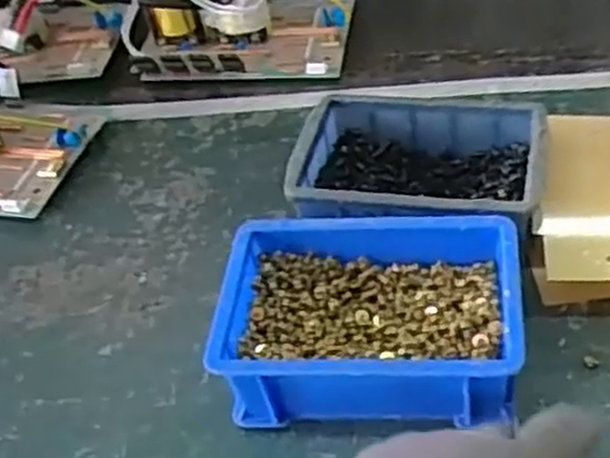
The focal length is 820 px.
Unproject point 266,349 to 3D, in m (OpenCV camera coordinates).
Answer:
(-0.019, 0.060, 0.412)

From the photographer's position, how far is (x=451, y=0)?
26.91 inches

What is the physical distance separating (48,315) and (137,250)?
0.065 meters

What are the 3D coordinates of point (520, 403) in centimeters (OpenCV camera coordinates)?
(10.7, 8.7, 39.8)

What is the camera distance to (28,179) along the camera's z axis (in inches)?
22.66

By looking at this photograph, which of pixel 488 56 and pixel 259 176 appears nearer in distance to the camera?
pixel 259 176

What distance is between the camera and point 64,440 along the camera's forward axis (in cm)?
43.6

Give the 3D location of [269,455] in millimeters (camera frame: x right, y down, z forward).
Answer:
(-17, 111, 407)

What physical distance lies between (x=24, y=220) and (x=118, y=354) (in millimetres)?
141

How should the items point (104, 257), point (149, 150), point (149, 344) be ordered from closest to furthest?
point (149, 344) → point (104, 257) → point (149, 150)

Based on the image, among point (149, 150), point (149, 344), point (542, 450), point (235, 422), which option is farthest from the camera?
point (149, 150)

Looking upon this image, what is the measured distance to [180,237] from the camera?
0.530 metres

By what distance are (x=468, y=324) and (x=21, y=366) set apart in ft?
0.824

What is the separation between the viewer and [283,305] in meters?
0.432

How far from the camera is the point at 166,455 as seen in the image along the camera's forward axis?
419 millimetres

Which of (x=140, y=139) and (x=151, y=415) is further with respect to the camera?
(x=140, y=139)

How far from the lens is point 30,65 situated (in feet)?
2.302

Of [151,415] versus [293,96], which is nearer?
[151,415]

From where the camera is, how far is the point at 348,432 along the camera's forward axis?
0.408 metres

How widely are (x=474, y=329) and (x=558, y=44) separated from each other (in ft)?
1.021

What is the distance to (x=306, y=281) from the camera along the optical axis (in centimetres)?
43.9

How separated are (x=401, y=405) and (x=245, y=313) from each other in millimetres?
90

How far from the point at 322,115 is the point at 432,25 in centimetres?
20.2
